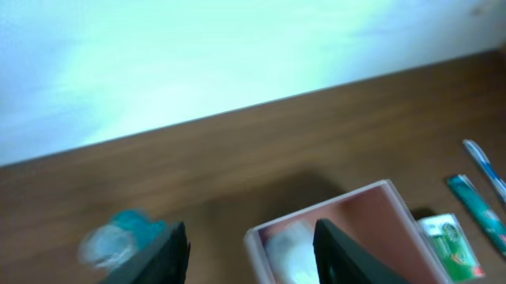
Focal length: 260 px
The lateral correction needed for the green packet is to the right.
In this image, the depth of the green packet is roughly 14.9 inches.
